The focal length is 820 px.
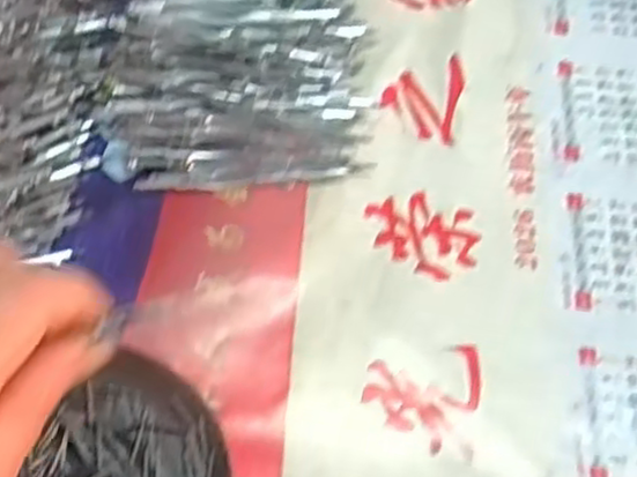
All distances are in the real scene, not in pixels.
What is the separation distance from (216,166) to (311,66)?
2.83 inches

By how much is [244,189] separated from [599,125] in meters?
0.19

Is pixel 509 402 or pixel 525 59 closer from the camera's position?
pixel 509 402

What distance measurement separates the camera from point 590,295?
39.9 cm

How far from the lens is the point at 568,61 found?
0.47 metres

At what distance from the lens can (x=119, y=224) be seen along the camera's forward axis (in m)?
0.39

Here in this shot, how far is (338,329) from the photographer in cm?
37.4

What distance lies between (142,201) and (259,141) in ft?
0.21

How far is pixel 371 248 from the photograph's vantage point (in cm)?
39.7

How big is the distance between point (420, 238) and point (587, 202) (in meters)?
0.09

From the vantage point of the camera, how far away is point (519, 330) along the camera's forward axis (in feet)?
1.27

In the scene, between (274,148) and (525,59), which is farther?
(525,59)

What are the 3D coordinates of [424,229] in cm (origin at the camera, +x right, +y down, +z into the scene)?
(4.9, -0.4, 40.8)

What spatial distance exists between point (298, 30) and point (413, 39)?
67 millimetres

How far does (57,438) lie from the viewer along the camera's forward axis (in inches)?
12.83

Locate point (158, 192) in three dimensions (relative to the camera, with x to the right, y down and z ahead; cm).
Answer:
(-7.9, -2.3, 39.9)

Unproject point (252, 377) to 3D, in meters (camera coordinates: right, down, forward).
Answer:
(-0.030, 0.061, 0.359)

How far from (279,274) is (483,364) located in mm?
99

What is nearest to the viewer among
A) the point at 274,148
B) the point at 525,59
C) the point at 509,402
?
the point at 509,402

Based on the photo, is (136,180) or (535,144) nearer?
(136,180)

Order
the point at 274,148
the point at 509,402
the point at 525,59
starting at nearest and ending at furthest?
1. the point at 509,402
2. the point at 274,148
3. the point at 525,59

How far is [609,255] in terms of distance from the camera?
0.41 meters

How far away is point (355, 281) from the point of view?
38.7 centimetres
